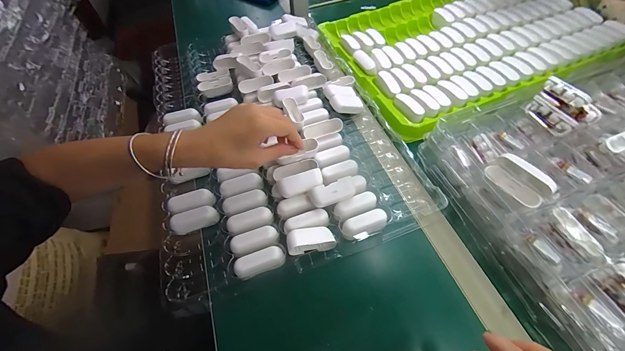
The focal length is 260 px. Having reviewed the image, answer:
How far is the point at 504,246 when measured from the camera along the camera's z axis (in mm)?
335

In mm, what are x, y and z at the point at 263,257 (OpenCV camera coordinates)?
(-62, 104, 334)

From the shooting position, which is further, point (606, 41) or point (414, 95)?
point (606, 41)

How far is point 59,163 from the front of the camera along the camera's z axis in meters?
0.305

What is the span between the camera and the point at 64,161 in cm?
30.6

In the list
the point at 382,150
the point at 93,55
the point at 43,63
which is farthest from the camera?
the point at 93,55

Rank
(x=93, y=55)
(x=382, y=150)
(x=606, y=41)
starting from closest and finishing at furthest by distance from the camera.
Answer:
(x=382, y=150) < (x=606, y=41) < (x=93, y=55)

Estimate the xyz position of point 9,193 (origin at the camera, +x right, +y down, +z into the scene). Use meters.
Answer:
(-0.290, 0.017, 0.252)

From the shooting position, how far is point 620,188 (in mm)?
353

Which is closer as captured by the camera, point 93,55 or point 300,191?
point 300,191

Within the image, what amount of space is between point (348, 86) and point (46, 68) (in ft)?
2.523

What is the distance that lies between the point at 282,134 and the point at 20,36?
770mm

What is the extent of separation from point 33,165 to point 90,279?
23.28 inches

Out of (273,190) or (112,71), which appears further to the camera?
(112,71)

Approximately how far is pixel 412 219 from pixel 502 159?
13.4cm

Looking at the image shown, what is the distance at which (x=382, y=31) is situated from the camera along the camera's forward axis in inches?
24.33

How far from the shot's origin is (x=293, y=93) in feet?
1.561

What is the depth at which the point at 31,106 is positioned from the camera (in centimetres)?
60.9

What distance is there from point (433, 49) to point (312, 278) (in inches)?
20.47

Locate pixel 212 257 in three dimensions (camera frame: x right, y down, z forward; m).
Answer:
(-0.137, 0.113, 0.362)

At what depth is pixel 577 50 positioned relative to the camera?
0.519 meters

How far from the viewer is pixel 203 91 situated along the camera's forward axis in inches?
20.44

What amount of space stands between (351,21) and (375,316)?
0.649 m
